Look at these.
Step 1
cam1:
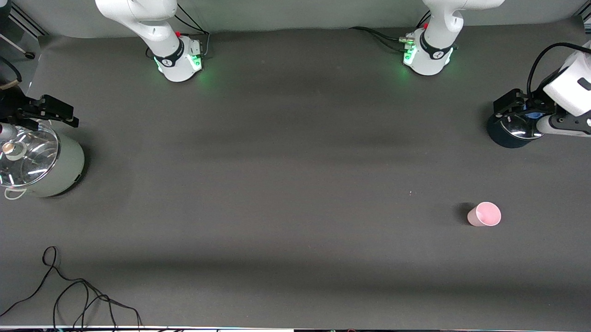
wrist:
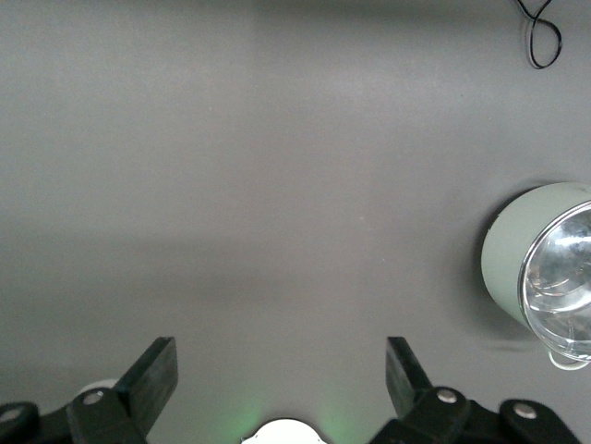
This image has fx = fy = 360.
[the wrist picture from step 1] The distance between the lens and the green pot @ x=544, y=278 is 60 centimeters.
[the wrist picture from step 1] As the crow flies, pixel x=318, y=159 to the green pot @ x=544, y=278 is 43 centimeters.
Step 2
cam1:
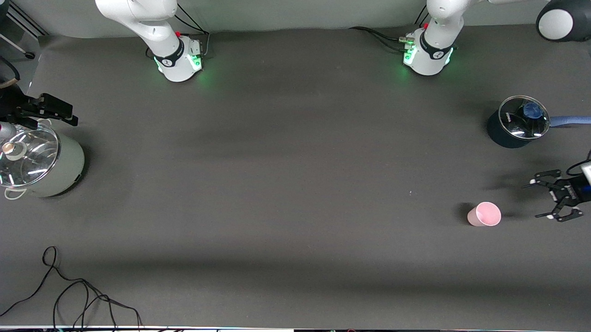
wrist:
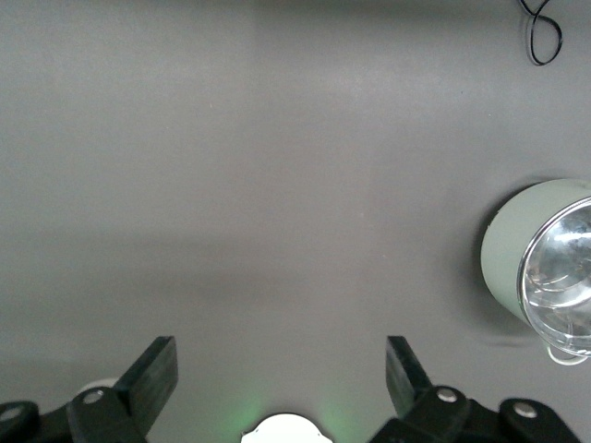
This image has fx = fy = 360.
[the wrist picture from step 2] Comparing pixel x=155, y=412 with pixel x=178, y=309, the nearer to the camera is pixel x=155, y=412.
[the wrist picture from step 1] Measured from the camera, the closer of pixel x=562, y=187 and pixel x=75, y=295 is pixel x=562, y=187.
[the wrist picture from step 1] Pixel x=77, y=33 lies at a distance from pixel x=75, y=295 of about 45 centimeters.
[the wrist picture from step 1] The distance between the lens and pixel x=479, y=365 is 67 centimeters.
